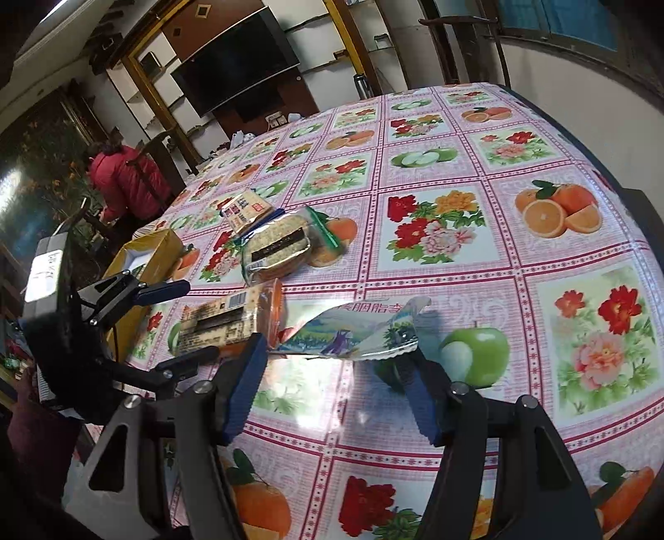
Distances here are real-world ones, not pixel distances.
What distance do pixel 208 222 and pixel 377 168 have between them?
28.8 cm

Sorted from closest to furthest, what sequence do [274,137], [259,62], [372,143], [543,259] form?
[543,259] → [372,143] → [274,137] → [259,62]

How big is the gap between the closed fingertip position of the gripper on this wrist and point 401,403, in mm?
55

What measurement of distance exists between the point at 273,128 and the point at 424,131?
2.405m

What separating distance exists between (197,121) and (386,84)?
2.038m

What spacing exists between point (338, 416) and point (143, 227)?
5.229ft

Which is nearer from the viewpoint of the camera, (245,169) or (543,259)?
(543,259)

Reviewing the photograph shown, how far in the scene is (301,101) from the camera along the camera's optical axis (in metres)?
1.995

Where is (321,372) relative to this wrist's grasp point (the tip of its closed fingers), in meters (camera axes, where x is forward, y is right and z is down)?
(0.033, -0.007, 0.029)

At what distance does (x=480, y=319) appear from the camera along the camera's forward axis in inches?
5.47

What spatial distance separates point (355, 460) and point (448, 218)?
196 mm

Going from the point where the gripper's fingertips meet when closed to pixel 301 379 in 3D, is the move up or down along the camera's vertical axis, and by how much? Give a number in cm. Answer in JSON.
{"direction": "down", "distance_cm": 3.5}

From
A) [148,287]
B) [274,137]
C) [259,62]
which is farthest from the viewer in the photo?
[259,62]

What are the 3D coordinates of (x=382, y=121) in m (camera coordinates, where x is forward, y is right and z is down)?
(0.393, 0.095, -0.273)

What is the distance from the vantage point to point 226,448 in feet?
0.471

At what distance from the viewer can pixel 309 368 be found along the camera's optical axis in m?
0.168

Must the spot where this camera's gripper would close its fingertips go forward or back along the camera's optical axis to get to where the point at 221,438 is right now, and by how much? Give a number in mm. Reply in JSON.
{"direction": "back", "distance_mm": 71}

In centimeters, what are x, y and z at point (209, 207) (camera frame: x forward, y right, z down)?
(44.0, -22.9, -12.7)

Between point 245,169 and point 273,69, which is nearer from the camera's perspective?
point 245,169

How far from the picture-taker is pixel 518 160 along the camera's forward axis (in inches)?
7.85

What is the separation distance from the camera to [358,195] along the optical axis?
0.270 meters

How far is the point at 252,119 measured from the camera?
217.5 centimetres

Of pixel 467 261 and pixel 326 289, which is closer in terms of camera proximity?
pixel 467 261

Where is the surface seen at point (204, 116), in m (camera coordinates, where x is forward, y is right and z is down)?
(2.055, -1.305, -1.646)

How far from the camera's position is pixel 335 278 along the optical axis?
209 millimetres

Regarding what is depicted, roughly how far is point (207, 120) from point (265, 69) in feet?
3.101

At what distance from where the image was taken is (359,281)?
7.77 inches
